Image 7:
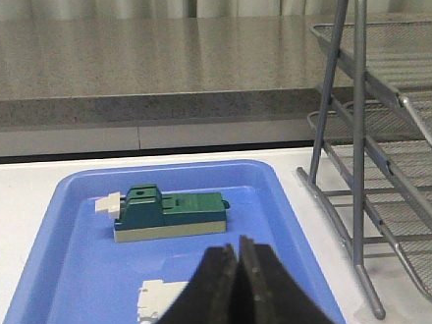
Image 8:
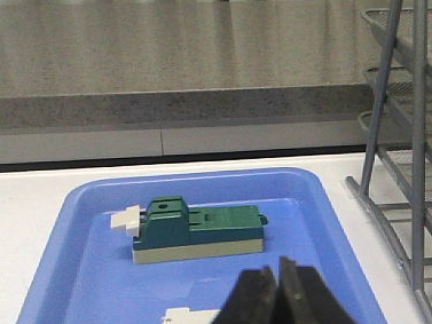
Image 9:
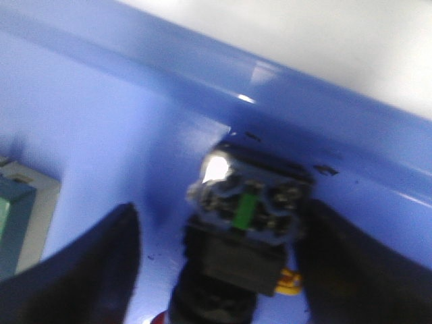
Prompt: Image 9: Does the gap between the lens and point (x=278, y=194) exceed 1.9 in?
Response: yes

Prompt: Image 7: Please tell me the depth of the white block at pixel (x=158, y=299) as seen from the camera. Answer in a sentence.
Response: It's about 15.2 in away.

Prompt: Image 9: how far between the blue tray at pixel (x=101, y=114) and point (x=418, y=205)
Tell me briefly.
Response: Looks like 5.1 in.

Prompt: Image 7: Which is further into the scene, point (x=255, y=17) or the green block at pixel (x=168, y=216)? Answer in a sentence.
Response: I'd go with point (x=255, y=17).

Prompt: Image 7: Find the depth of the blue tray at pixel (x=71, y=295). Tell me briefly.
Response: Depth: 17.6 in.

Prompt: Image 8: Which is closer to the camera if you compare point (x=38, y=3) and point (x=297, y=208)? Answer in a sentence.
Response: The closer one is point (x=297, y=208).

